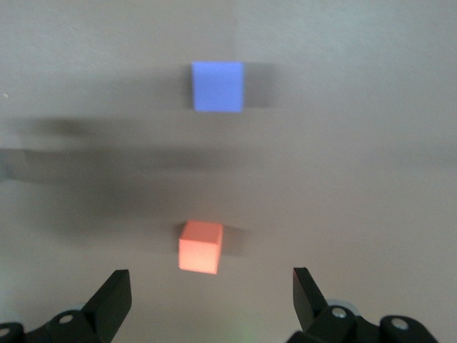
In reality, the blue block seen at (218, 81) is 6 centimetres wide.
The picture puts the blue block seen at (218, 81) at a depth of 34 centimetres.
